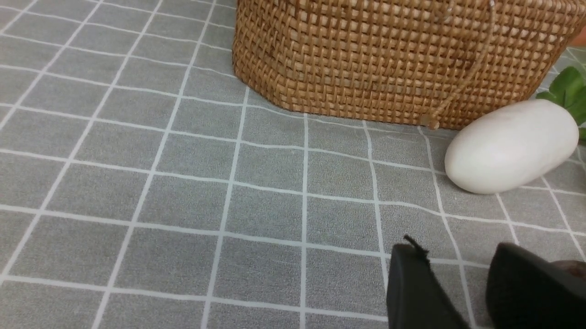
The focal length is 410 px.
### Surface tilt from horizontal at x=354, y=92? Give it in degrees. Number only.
88

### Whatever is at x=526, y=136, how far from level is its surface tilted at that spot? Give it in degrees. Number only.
21

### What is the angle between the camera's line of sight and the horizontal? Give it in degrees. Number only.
44

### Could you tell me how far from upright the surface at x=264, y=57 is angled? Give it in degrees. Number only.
1

